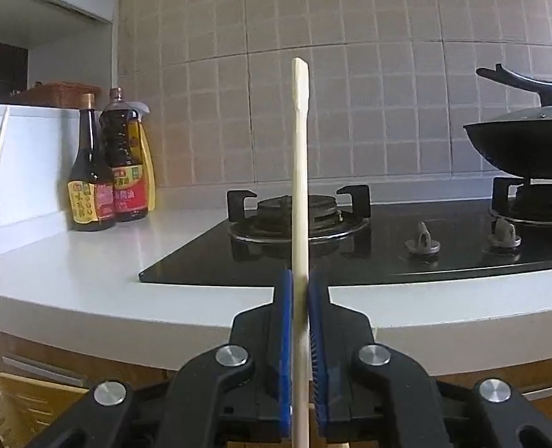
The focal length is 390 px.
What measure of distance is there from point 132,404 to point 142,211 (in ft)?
2.622

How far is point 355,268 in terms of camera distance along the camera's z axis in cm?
40.4

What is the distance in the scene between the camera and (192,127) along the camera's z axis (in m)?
0.892

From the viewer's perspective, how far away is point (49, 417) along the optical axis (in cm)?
16.2

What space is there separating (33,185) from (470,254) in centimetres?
73.4

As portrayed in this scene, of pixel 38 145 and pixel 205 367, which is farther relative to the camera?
pixel 38 145

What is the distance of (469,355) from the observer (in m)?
0.269

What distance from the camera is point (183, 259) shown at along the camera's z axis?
0.480m

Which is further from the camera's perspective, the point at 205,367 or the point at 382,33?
the point at 382,33

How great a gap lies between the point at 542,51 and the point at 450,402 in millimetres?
959

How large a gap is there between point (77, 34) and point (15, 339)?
847mm

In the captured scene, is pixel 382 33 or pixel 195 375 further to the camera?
pixel 382 33

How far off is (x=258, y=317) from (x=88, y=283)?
0.379m

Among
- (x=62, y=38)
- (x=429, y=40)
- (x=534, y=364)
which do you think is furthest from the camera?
(x=62, y=38)

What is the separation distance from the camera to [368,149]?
826mm

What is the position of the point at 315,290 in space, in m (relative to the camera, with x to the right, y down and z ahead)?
(0.011, 0.019, 0.112)

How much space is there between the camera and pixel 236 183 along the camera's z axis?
2.949 ft

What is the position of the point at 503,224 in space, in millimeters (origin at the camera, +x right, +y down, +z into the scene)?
(253, 5, 381)

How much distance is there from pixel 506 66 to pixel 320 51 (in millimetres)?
438

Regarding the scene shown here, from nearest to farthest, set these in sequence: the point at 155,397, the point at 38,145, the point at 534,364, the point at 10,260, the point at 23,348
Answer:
the point at 155,397 → the point at 534,364 → the point at 23,348 → the point at 10,260 → the point at 38,145

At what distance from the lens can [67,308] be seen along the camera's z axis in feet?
1.112

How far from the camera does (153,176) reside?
36.77 inches

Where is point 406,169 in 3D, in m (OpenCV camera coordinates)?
(0.287, -0.119, 0.818)
